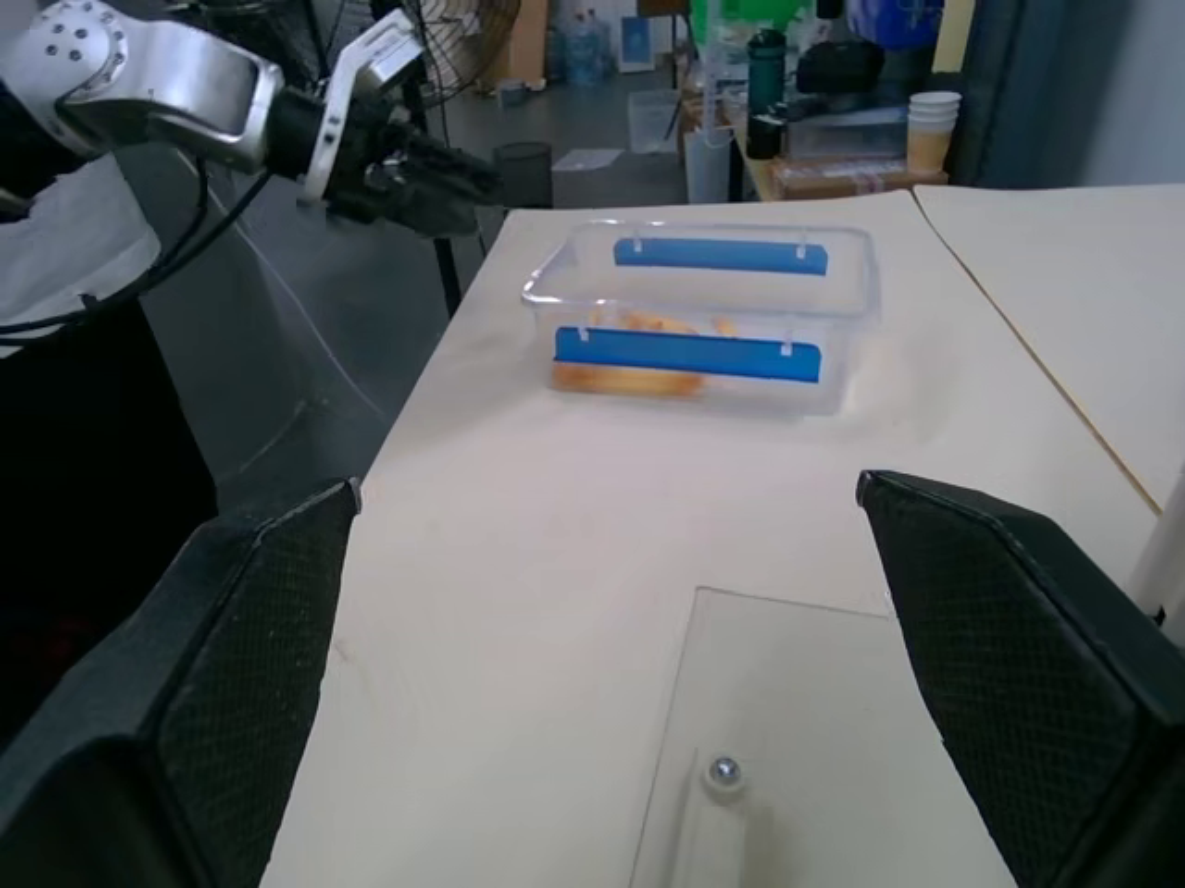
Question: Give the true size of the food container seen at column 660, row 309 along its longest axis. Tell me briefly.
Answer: Roughly 191 mm.

